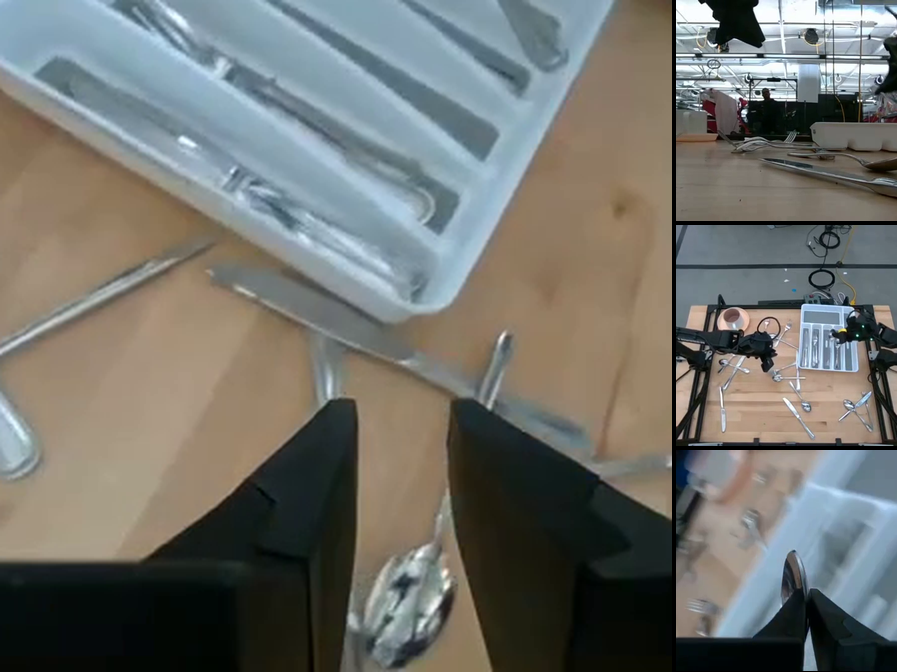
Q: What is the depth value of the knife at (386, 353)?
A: 32.6 cm
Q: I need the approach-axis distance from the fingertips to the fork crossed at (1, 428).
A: 14.7 cm
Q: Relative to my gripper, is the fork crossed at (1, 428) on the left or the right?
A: Left
